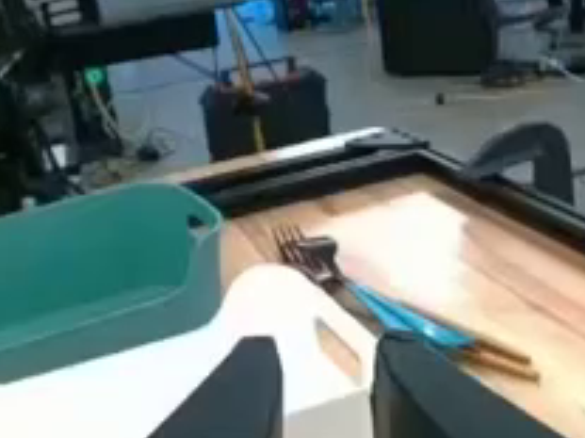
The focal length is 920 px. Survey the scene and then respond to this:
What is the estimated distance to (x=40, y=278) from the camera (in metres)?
0.608

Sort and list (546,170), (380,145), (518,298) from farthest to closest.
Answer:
1. (380,145)
2. (546,170)
3. (518,298)

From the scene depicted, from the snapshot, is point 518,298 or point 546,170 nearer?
point 518,298

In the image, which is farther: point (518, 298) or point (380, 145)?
point (380, 145)

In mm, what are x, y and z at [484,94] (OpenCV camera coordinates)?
(887, -578, 4291)

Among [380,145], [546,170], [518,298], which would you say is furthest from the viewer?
[380,145]

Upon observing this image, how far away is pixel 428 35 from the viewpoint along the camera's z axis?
15.569ft

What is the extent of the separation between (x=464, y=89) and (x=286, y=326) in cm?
416.2

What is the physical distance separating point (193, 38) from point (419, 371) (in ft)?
3.716

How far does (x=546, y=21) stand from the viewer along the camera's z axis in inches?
190.12

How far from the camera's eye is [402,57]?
485.5 centimetres

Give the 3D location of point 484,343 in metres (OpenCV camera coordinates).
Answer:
(0.105, 0.068, 0.507)

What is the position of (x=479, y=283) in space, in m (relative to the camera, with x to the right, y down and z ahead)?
(0.118, 0.041, 0.590)

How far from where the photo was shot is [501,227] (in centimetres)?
68.1

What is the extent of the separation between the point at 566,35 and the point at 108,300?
4.566 m

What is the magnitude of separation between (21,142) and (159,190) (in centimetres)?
14.7

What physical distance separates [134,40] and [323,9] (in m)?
4.373

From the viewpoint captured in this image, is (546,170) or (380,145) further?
(380,145)

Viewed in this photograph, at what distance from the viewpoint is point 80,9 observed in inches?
24.45

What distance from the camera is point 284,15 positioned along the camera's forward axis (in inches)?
209.65

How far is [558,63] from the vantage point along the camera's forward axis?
4540 millimetres

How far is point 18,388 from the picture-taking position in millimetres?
409

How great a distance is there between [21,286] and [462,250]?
0.304 metres
